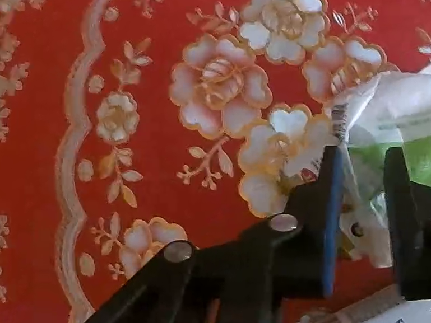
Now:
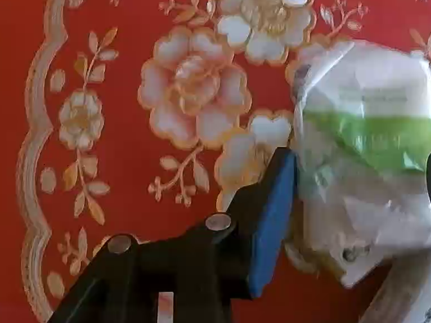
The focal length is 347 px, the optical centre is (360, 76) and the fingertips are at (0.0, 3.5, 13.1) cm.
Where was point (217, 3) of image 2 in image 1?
[239, 12]
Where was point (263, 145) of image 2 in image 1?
[281, 135]
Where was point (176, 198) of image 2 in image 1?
[202, 183]
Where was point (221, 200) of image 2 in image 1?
[243, 184]
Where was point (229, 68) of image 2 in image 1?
[251, 68]
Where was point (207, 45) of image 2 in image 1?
[230, 48]
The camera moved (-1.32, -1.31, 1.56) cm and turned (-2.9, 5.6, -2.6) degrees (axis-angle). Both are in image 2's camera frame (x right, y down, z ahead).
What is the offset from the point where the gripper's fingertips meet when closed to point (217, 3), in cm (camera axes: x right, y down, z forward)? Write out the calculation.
Same point in image 1: (239, 12)
Lens distortion: too large to triangulate
Depth by eye ≈ 17.9 cm
Right of the camera ≈ -8.0 cm
Down from the camera ≈ -4.1 cm
Offset = (right, down, depth) - fingertips = (-8.0, -4.1, 17.9) - (0.0, 3.5, 13.1) = (-8.0, -7.6, 4.8) cm
If I closed now, would that point be between the fingertips? no
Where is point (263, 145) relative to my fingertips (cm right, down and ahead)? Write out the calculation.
Same point in image 1: (281, 135)
Lens distortion: small
Without the rotation = (281, 135) rotated by (2.9, -5.6, 2.6) degrees = (243, 114)
Parallax in y = 114 - 145 = -31 px
Pixels from centre = 114 - 76 = 38 px
Depth = (focal length · move down - pixels from centre · move ahead) / parallax = (347 · (-1.31) - 38 · 1.56) / (-31) = (-454.57 - 59.28) / (-31) = -513.85 / (-31) = 16.6 cm
Right of the camera ≈ -4.9 cm
Down from the camera ≈ 3.5 cm
Offset = (right, down, depth) - fingertips = (-4.9, 3.5, 16.6) - (0.0, 3.5, 13.1) = (-4.9, 0.0, 3.5) cm
If I closed now, would that point be between the fingertips? no
